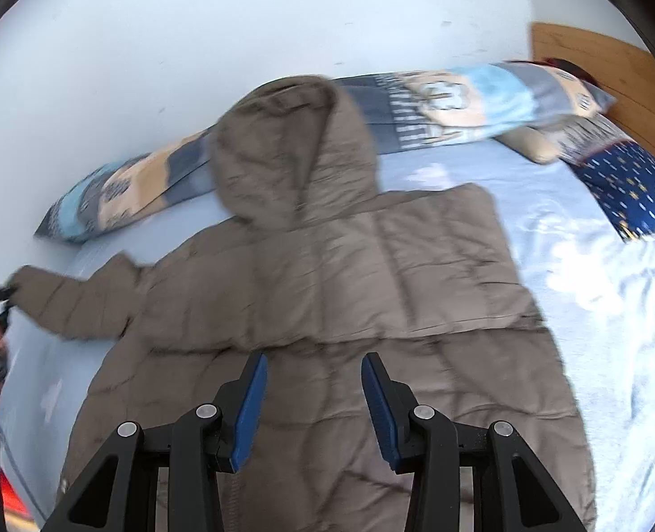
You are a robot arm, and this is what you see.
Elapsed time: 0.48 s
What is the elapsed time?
0.48 s
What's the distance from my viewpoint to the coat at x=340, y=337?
22 cm.
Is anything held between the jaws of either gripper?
No, both look empty
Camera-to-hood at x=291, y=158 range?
49 cm.
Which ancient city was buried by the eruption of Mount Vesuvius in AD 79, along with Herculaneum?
Pompeii was buried by that eruption.
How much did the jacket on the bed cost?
Can't tell from the photo
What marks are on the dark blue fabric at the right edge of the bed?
Small light-coloured spots or stars
